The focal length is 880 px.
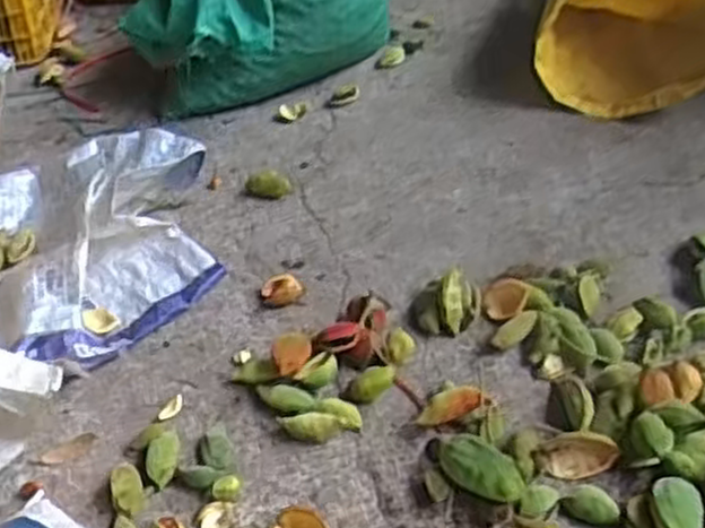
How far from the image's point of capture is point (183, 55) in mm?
1643

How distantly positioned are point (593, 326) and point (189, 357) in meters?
0.552

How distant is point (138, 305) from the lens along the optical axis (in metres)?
1.300

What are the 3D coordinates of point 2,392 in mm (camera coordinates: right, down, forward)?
(-414, 150, 986)

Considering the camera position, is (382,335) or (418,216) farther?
(418,216)

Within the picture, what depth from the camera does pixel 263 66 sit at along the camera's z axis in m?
1.711

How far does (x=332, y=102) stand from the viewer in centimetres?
176.6

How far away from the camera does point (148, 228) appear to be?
1.393 meters

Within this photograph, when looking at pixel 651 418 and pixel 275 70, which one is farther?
pixel 275 70

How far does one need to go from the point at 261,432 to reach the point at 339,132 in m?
0.734

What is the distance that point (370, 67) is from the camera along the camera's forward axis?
1.872 meters

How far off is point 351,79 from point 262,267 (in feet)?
1.910

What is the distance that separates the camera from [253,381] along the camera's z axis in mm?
1163

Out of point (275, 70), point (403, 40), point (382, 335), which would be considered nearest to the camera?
point (382, 335)

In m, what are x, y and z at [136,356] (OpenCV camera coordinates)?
(-0.307, 0.130, 1.219)

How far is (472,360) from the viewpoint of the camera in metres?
1.218

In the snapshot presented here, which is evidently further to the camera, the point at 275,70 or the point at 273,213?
the point at 275,70

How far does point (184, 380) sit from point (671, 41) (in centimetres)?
107.8

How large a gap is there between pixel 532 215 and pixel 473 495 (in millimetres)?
600

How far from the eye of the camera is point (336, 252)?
4.638 ft

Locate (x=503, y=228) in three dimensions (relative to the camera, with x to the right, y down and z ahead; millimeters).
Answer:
(230, -50, 1474)

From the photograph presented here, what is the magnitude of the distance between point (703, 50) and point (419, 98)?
0.471 meters

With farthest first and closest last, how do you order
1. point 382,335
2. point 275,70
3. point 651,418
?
1. point 275,70
2. point 382,335
3. point 651,418
